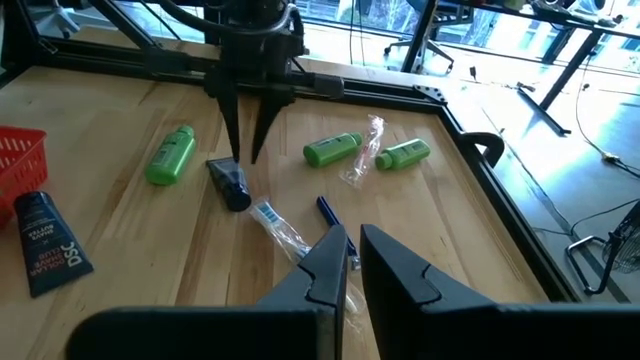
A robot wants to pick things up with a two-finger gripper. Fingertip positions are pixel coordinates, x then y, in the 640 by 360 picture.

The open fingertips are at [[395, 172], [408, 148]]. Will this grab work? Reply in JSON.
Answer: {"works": false, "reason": "finger_hits_object"}

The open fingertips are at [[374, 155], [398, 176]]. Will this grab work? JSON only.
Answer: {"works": true}

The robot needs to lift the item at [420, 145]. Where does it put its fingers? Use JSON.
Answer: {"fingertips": [[392, 144], [418, 175]]}

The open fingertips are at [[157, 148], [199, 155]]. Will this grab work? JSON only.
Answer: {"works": true}

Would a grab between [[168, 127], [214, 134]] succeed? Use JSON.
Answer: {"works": false, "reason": "misses"}

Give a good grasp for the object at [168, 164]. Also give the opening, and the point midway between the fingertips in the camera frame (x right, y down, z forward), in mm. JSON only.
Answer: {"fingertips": [[152, 154], [198, 161]], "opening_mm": 59, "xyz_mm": [-198, -28, 422]}

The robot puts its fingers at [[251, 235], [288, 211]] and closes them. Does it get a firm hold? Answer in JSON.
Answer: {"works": true}

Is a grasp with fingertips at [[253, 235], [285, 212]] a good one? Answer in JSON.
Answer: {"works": true}

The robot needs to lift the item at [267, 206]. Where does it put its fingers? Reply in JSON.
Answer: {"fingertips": [[254, 233], [284, 213]]}

